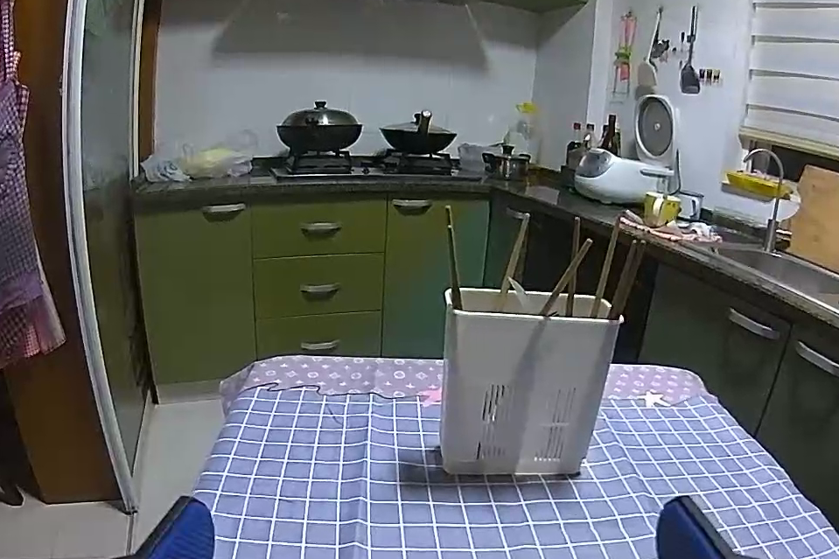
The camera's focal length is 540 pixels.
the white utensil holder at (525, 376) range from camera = 0.44 meters
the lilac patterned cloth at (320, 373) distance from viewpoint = 0.65 meters
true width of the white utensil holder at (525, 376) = 0.14 meters
